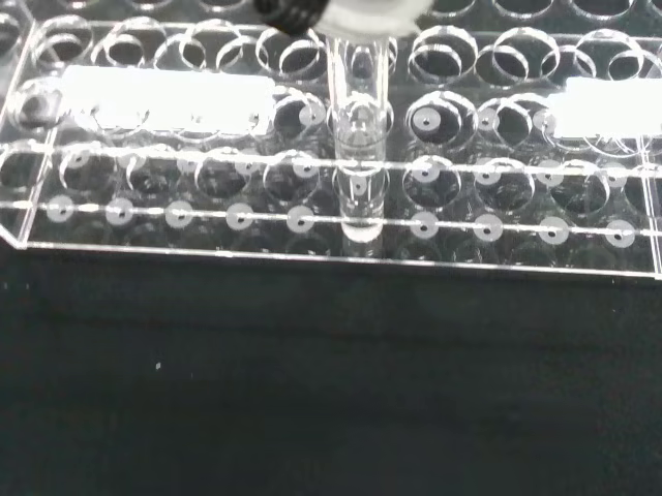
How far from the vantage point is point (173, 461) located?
0.215 metres

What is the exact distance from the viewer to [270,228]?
24.8 cm

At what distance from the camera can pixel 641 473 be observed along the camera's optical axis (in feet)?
0.679

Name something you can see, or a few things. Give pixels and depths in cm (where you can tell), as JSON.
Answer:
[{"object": "rack", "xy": [187, 212], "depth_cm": 25.1}, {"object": "clear test tube", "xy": [359, 155]}]

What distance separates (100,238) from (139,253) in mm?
17

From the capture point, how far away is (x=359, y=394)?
221mm

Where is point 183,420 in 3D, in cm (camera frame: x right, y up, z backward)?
(-5.2, -6.0, -22.0)

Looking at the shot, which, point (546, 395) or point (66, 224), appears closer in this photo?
point (546, 395)

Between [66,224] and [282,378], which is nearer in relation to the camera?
[282,378]

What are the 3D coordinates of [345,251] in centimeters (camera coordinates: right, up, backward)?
(0.5, -0.1, -24.3)

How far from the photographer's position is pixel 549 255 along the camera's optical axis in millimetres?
238

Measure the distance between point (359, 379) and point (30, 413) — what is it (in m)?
0.116

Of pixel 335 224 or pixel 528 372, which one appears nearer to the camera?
pixel 528 372

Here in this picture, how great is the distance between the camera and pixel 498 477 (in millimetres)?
208

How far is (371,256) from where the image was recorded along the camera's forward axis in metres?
0.242

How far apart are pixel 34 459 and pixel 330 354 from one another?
107mm

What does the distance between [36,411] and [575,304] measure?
196mm

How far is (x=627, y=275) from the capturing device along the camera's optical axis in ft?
0.771
